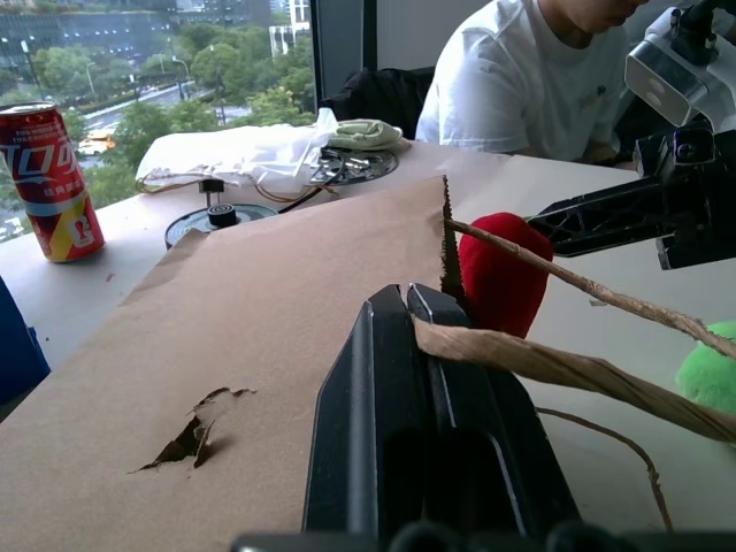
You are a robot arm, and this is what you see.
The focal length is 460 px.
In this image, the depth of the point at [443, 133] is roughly 88 cm.
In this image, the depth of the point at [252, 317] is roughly 15 cm.
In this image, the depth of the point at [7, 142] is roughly 41 cm.
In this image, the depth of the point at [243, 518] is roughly 9 cm.
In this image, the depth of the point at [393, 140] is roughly 78 cm.
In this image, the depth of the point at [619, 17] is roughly 76 cm.
